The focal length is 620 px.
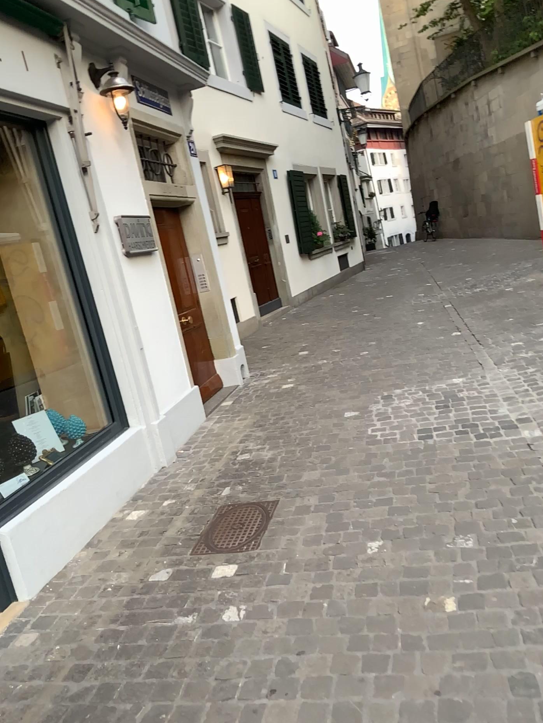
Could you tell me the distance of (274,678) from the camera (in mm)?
2078

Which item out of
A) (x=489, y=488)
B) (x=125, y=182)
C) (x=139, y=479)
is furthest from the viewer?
(x=125, y=182)

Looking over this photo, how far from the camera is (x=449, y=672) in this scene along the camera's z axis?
6.42ft

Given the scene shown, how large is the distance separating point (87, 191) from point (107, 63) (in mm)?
1167

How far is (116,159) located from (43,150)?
2.17ft

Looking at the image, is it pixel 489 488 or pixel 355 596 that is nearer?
pixel 355 596

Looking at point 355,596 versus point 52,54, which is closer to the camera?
point 355,596

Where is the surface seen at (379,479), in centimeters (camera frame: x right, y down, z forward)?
(60, 66, 345)

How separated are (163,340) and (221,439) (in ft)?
2.90

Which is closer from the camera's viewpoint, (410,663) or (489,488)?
(410,663)

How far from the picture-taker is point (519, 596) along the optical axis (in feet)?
7.35

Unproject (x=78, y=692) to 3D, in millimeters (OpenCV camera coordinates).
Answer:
(-681, 1170, 2207)

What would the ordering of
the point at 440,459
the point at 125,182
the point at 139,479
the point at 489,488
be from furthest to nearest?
the point at 125,182, the point at 139,479, the point at 440,459, the point at 489,488

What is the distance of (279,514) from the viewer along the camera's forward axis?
328 cm

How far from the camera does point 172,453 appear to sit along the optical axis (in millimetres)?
4503

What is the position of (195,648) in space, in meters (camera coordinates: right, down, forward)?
(-0.28, 1.06, 2.31)

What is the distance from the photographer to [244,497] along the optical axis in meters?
3.58

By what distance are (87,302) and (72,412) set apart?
2.60ft

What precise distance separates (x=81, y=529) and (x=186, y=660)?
1.37 metres

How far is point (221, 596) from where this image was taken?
8.58 feet

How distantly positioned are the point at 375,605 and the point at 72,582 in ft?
4.93

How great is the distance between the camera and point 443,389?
4.77 metres

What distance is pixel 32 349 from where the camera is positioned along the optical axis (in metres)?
4.36
